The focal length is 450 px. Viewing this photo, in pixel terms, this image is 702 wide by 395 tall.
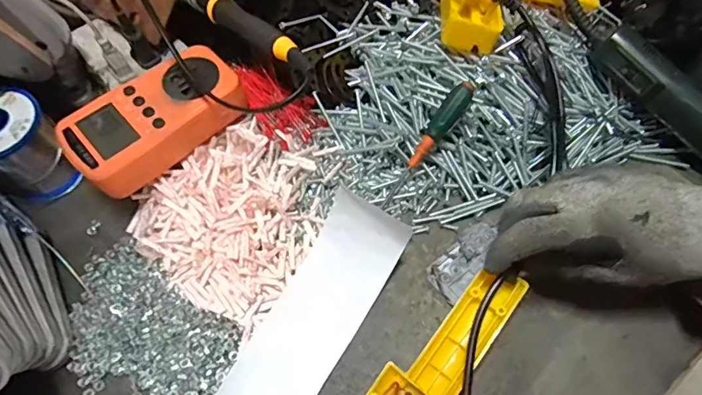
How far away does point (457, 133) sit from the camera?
0.369 meters

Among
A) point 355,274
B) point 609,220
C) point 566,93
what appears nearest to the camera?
point 609,220

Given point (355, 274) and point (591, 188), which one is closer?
point (591, 188)

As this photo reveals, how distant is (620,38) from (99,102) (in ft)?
1.370

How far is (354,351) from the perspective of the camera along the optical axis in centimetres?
32.3

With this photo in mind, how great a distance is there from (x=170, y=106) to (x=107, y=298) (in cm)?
14.7

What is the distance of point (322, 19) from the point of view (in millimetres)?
433

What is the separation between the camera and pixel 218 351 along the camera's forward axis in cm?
32.5

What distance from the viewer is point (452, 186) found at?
37.0cm

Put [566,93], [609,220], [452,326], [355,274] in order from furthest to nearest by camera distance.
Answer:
1. [566,93]
2. [355,274]
3. [452,326]
4. [609,220]

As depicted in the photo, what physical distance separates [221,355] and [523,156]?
0.920ft

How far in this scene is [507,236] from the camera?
266mm

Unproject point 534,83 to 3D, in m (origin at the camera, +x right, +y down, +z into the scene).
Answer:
(0.153, -0.094, 0.366)

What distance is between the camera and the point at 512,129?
1.187 feet

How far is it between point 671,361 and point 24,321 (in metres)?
0.440

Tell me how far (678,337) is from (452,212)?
0.190 m

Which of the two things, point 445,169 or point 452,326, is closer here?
point 452,326

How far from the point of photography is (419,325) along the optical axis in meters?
0.329

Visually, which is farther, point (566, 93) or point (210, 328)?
point (566, 93)

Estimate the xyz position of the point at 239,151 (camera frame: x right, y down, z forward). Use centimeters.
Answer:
(-8.7, -3.6, 37.3)

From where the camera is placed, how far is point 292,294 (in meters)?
0.341

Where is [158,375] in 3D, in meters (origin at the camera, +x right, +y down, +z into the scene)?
(-0.129, 0.121, 0.318)

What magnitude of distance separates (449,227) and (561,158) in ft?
0.331
